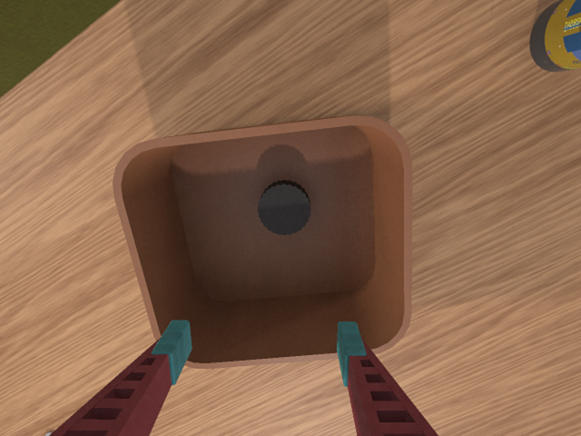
Distance from camera to the point at (240, 356): does it exceed 10 cm? (Y/N)
Answer: Y
What's the depth of the cap seen at (284, 207) in this frame? Report lengths in centimetres.
Answer: 25.0 cm
At what distance from the camera does the point at (112, 374) appear? Report lengths in centimetres.
Answer: 33.0 cm
Guess how far the point at (428, 34) is from the lens. Report lengths in centimetres.
Answer: 23.1 cm
How far apart are the point at (428, 34) and the cap seen at (284, 207) in real space, point to point? Report lengths in centimetres.
Answer: 16.6 cm
Which object lies further away from the lens, the bin seen at (260, 271) or the point at (209, 44)?
Answer: the bin seen at (260, 271)
From the camera, how far is the point at (324, 309)? Report lengths in centimetres.
Answer: 26.9 cm
